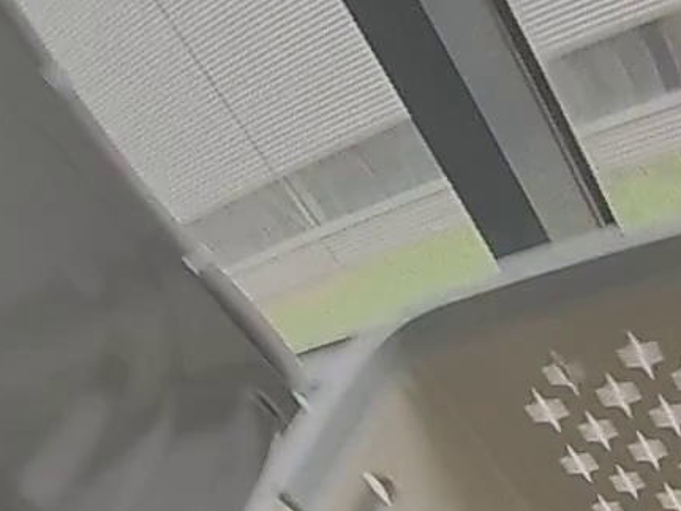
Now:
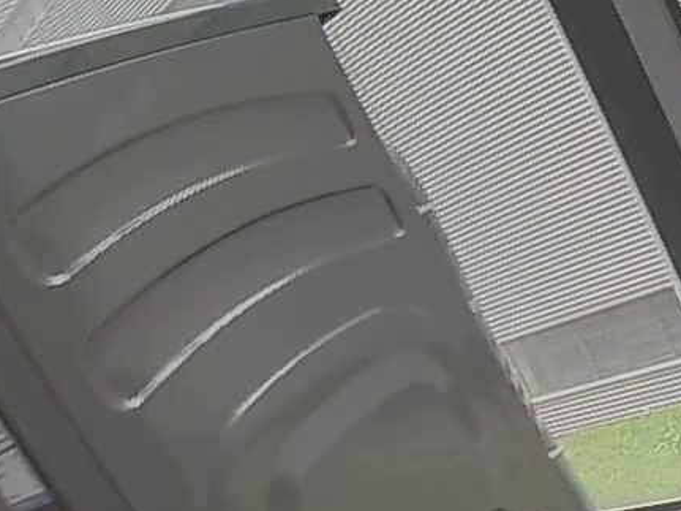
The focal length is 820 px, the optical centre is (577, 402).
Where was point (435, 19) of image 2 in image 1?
out of view
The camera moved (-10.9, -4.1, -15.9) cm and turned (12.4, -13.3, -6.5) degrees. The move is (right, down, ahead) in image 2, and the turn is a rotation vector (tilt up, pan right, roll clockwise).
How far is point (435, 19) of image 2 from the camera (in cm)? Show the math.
In image 1: out of view, so can't triangulate
Estimated depth ~ 98.6 cm
